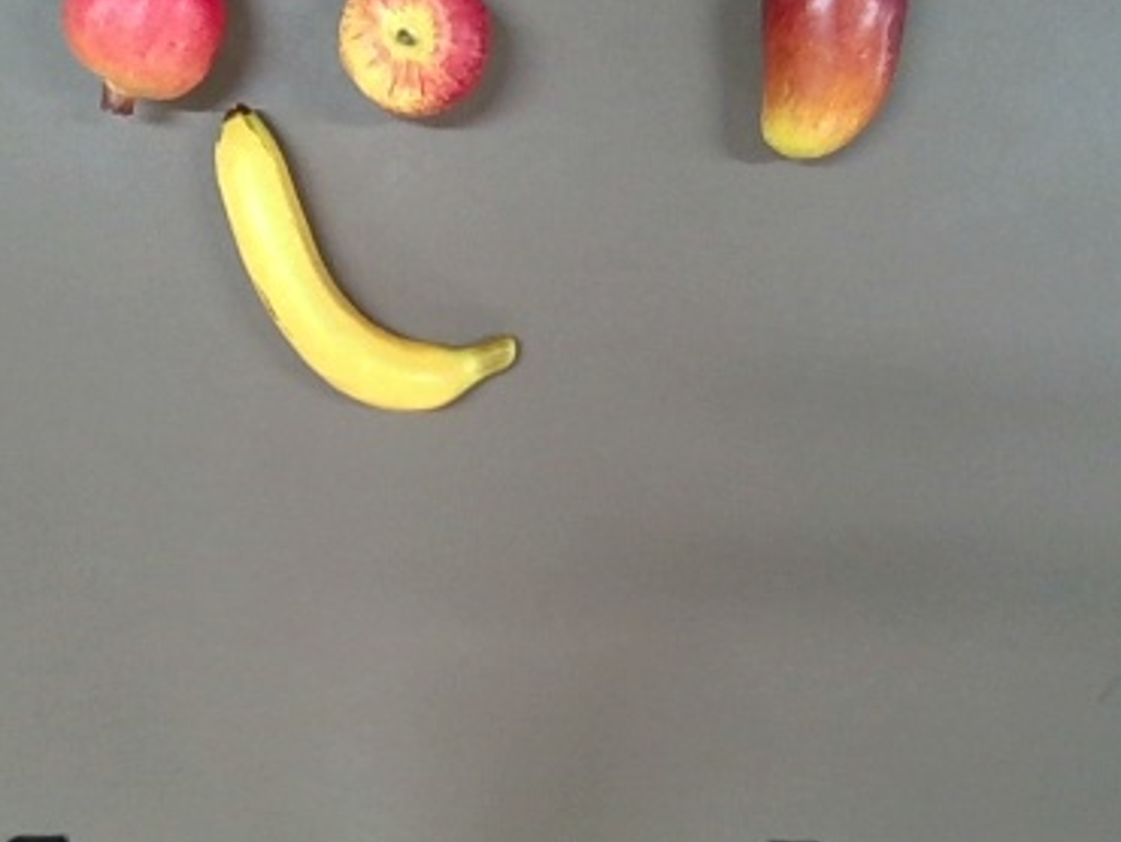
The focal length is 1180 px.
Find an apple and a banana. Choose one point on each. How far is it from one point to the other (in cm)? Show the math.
Apple: at (410, 22), depth ≈ 54.2 cm
Banana: at (383, 371), depth ≈ 61.3 cm
Difference in the image plane ≈ 15.7 cm
Depth difference = 61.3 - 54.2 = 7.1 cm
Straight-line distance = sqrt(difference in the image plane^2 + depth difference^2) = sqrt(15.7^2 + 7.1^2) = 17.2 cm
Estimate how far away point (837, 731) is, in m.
0.681
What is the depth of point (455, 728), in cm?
69.1
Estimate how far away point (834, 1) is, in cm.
54.0
